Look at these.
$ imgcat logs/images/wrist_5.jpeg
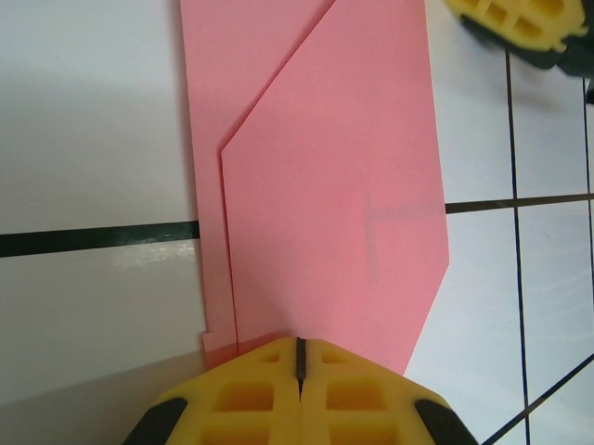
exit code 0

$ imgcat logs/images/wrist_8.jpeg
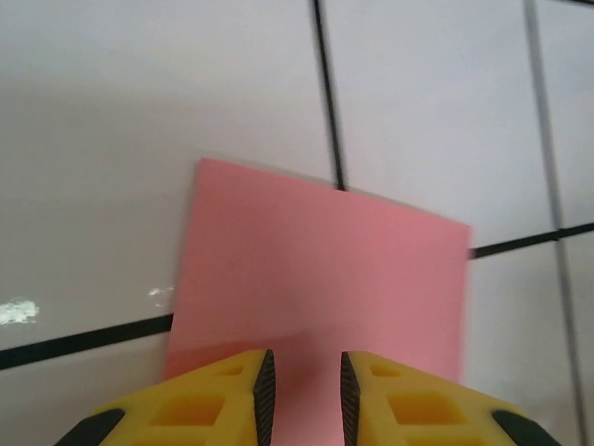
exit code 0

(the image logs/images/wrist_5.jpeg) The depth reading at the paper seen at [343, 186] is 0.108 meters.
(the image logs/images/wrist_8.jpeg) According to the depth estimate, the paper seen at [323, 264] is 0.110 meters from the camera.
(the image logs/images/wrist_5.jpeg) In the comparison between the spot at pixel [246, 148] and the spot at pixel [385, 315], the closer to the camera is the spot at pixel [246, 148].
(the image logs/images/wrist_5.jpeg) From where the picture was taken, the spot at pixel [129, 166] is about 0.075 meters away.
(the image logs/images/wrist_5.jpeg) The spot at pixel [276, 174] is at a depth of 0.095 meters.
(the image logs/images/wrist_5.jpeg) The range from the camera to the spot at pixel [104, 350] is 0.072 meters.
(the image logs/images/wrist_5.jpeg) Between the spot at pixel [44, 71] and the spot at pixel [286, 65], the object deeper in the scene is the spot at pixel [286, 65].
